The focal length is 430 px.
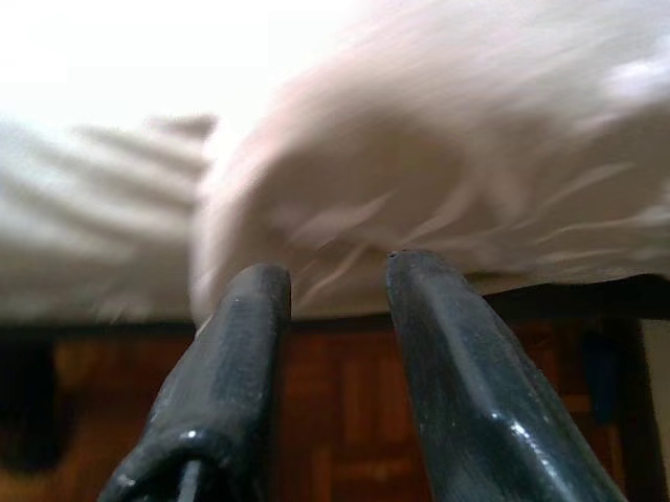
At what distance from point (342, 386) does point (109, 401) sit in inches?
18.66

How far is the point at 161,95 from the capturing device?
0.22m

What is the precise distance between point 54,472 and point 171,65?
93.9 centimetres

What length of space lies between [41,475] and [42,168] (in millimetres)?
883

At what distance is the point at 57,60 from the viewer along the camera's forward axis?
0.22 meters

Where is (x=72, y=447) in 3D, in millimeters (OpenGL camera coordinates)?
(-526, -396, -835)

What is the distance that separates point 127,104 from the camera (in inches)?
8.80

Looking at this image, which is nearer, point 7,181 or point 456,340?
point 456,340

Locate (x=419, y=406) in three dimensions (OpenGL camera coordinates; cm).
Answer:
(1.5, -2.8, -7.4)

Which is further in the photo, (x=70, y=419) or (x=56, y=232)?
(x=70, y=419)

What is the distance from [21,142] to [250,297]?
0.731 feet

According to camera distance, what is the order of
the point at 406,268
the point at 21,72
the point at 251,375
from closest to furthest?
the point at 251,375
the point at 406,268
the point at 21,72

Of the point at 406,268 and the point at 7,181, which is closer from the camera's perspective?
the point at 406,268

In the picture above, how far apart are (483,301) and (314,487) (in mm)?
887

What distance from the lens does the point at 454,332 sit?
0.212 feet

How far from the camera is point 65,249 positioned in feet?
0.82

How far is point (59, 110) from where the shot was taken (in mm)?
222

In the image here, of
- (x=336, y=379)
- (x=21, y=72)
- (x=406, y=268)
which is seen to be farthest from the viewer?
(x=336, y=379)

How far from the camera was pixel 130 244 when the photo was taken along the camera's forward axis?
9.65 inches

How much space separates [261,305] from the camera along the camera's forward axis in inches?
2.81

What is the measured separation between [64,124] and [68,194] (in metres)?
0.04

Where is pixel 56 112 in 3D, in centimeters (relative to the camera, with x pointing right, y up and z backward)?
(-14.9, 7.3, -22.2)

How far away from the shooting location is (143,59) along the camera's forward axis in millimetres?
223
